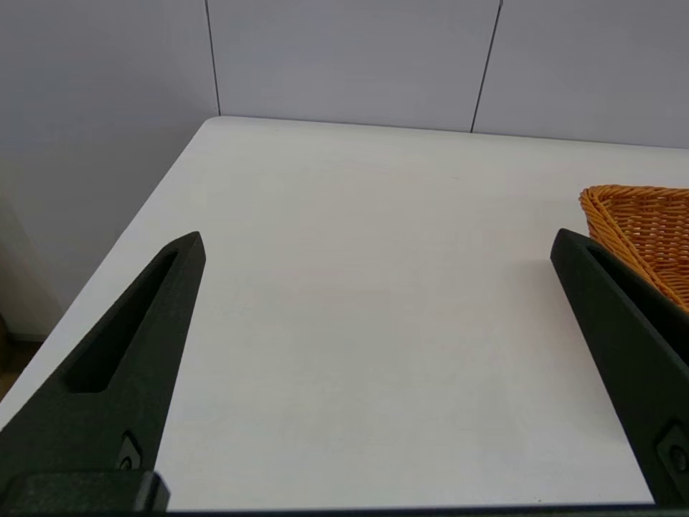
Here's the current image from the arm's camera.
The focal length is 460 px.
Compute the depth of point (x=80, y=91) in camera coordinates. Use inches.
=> 30
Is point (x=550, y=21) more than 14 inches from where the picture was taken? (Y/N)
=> Y
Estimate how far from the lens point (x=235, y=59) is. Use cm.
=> 70
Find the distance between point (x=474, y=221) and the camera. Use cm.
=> 54
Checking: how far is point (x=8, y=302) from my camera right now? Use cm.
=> 117
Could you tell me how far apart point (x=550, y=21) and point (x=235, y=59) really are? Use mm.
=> 458
